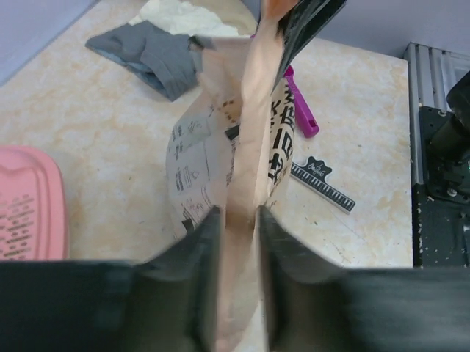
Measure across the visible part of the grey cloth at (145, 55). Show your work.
Physical size ≈ 9.4 cm
Edges: (135, 72), (162, 30)
Apparent size = √((162 − 135)² + (72 − 30)²) = 50 px
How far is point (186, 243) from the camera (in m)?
0.096
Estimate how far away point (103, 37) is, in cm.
55.3
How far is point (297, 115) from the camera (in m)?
0.478
